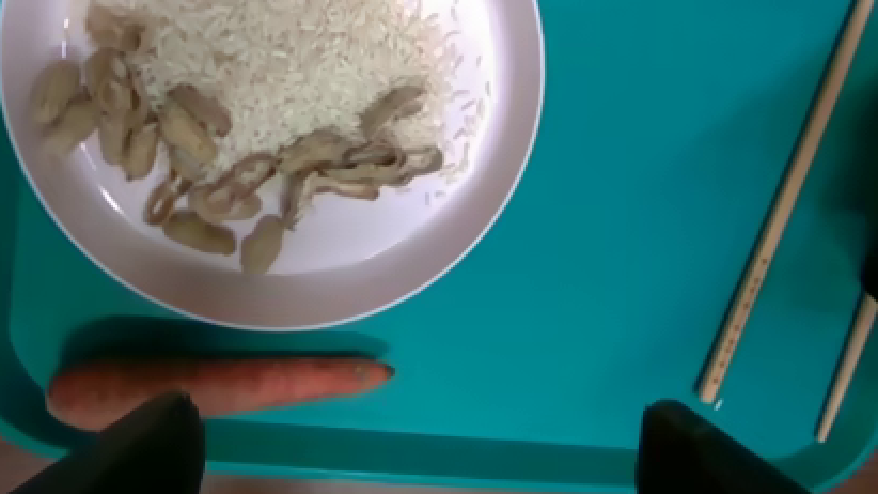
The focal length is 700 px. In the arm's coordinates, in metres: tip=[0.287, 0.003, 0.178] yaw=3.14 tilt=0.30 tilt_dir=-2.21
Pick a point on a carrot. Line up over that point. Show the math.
Carrot: at (101, 390)
Spot straight below the gripper: (337, 175)
Offset right in the image ≈ -0.088 m
Offset up in the image ≈ -0.077 m
Image right, in the arm's axes = (cos(yaw), sin(yaw)) = (cos(3.14), sin(3.14)) = (-1.000, 0.002)
Image up, in the arm's axes = (-sin(yaw), cos(yaw)) = (-0.002, -1.000)
Move = offset right × image right + offset up × image up = -0.088 × (-1.000, 0.002) + (-0.077) × (-0.002, -1.000) = (0.088, 0.077) m
New position = tip + move = (0.287, 0.003) + (0.088, 0.077) = (0.375, 0.080) m
Length of the move = √(0.088² + 0.077²) = 0.117 m
Lined up already (within 0.02 m)? 0.117 ≥ 0.02, so no
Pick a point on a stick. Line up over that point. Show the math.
Stick: at (840, 63)
Spot straight below the gripper: (337, 175)
Offset right in the image ≈ 0.216 m
Offset up in the image ≈ 0.041 m
Image right, in the arm's axes = (cos(yaw), sin(yaw)) = (cos(3.14), sin(3.14)) = (-1.000, 0.002)
Image up, in the arm's axes = (-sin(yaw), cos(yaw)) = (-0.002, -1.000)
Move = offset right × image right + offset up × image up = 0.216 × (-1.000, 0.002) + 0.041 × (-0.002, -1.000) = (-0.216, -0.041) m
New position = tip + move = (0.287, 0.003) + (-0.216, -0.041) = (0.071, -0.038) m
Length of the move = √((-0.216)² + (-0.041)²) = 0.220 m
Lined up already (within 0.02 m)? 0.220 ≥ 0.02, so no
